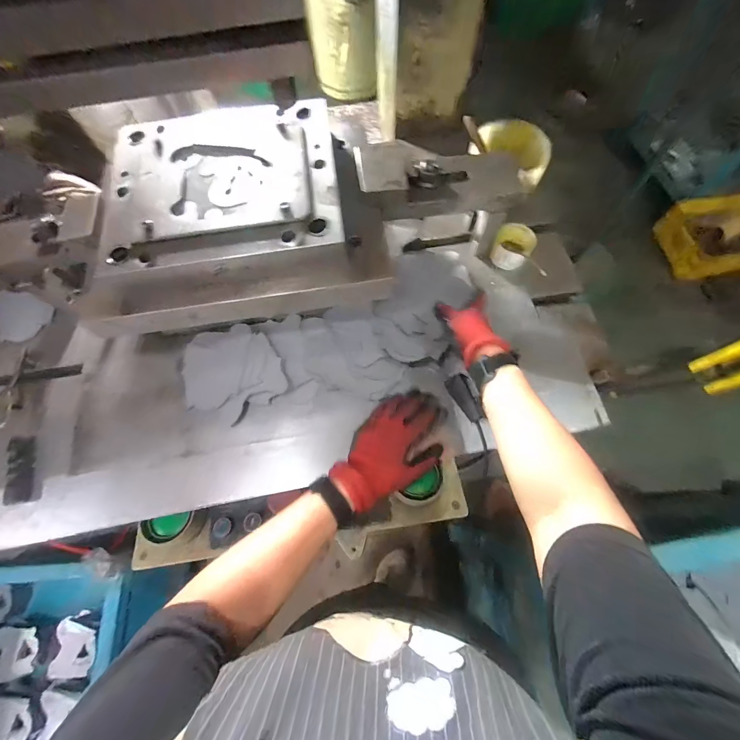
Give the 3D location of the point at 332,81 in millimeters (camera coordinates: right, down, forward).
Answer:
(-146, -1113, 1315)

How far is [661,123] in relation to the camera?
1565 millimetres

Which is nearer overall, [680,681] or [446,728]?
[680,681]

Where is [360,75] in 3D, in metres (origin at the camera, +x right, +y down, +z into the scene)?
(-0.037, -1.137, 1.313)

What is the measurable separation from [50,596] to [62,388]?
1096 millimetres

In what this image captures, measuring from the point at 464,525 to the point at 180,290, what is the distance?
1.193 meters

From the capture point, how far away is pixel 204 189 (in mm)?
479

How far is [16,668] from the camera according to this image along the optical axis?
3.576 ft

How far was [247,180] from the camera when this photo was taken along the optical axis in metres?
0.477

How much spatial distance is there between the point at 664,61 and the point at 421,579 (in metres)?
2.358

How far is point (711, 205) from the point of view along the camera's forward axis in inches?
60.81

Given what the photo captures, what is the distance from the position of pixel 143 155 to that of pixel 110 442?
0.454m

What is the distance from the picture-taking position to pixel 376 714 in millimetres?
231

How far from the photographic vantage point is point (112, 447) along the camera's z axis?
56.2 centimetres

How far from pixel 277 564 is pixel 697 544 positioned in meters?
0.742

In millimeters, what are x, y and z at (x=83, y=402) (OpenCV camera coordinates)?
(-494, 56, 587)

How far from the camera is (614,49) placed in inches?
61.46

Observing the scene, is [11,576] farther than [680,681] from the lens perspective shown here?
Yes

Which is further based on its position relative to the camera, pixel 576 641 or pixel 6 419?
pixel 6 419

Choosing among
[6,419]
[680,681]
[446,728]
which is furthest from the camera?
[6,419]

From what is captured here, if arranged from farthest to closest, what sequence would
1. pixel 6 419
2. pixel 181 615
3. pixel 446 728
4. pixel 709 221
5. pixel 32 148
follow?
pixel 709 221 → pixel 32 148 → pixel 6 419 → pixel 181 615 → pixel 446 728

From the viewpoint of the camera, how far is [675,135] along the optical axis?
60.73 inches

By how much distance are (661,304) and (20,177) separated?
2609mm
